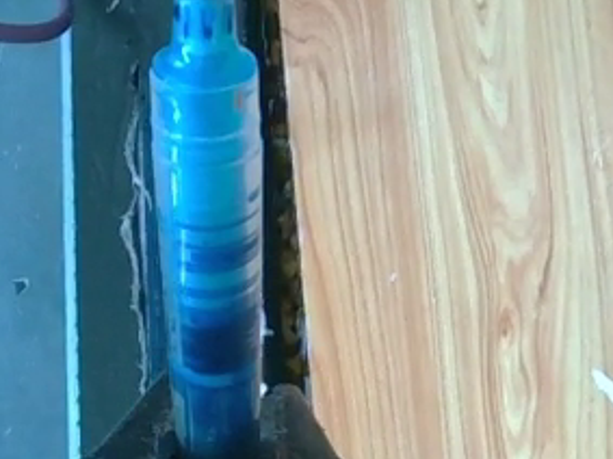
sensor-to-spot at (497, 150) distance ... 9.8 inches
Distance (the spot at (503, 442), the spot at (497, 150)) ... 3.0 inches
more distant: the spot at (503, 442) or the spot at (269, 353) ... the spot at (269, 353)
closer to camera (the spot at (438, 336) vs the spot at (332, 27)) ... the spot at (438, 336)
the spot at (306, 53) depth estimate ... 12.3 inches
